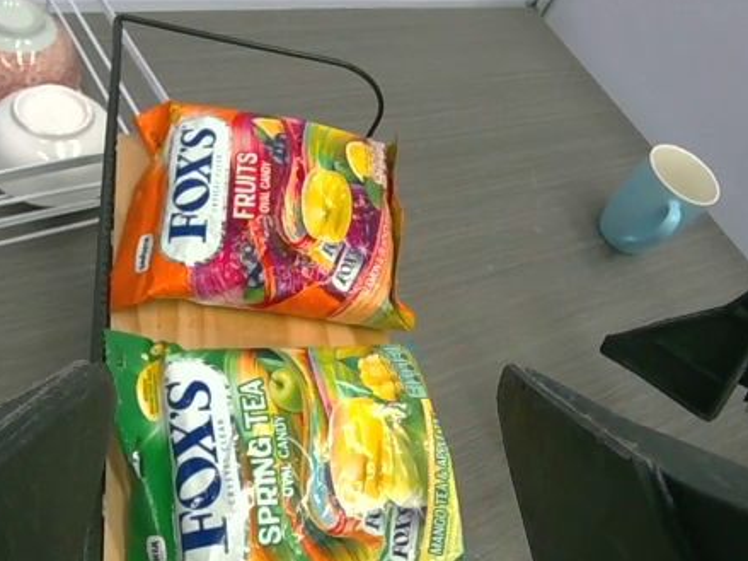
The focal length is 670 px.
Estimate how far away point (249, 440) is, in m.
0.288
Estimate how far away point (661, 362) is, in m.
0.402
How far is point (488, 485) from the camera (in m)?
0.534
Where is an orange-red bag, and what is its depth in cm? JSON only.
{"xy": [259, 212], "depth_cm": 34.9}
